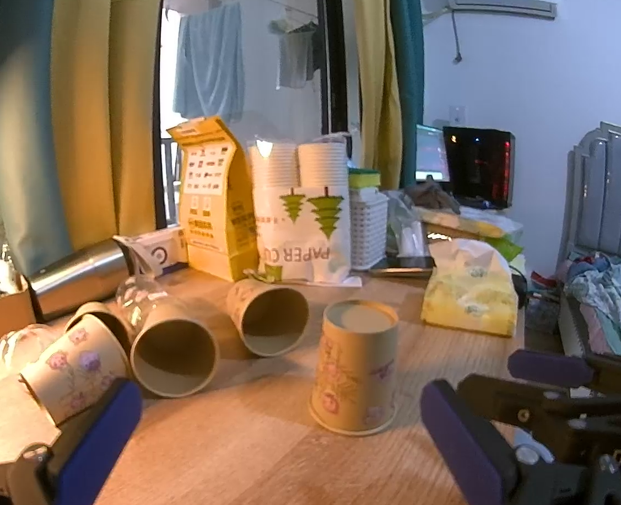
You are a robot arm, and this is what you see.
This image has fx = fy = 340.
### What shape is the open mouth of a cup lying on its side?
Round

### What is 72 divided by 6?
12

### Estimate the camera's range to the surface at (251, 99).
Looks like 62.8 inches.

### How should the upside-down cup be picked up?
Grip it gently around its sides so the thin wall doesn't get crushed.

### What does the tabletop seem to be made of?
Wood or wood-look laminate

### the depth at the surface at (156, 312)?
The surface at (156, 312) sits about 10.9 inches away.

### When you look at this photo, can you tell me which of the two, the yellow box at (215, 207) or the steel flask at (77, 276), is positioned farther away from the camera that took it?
Looks like the yellow box.

